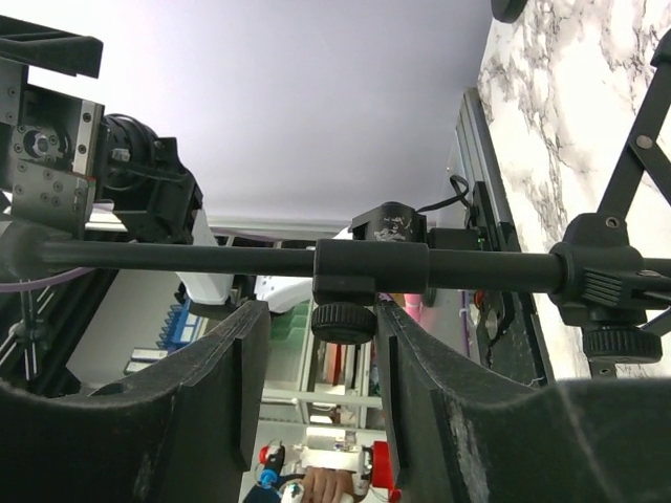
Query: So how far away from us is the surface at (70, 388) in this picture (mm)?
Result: 2331 mm
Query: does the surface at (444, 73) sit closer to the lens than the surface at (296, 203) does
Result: Yep
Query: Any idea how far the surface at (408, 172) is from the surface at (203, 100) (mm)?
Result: 375 mm
